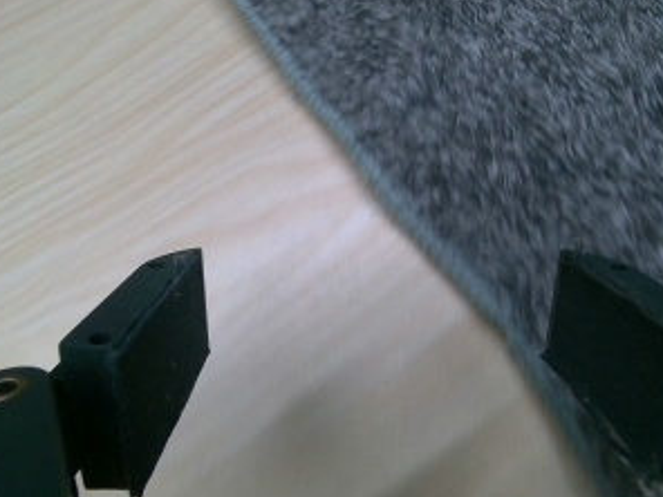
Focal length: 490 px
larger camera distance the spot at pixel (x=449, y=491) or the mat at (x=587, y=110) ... The mat at (x=587, y=110).
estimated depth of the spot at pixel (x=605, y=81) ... 15.3 cm.
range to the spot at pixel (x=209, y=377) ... 13.2 cm.
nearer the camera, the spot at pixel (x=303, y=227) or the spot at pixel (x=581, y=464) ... The spot at pixel (x=581, y=464).
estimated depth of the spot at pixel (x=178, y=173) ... 16.5 cm.
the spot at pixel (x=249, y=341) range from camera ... 13.4 cm.
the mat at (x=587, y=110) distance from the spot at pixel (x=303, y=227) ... 9.5 cm.
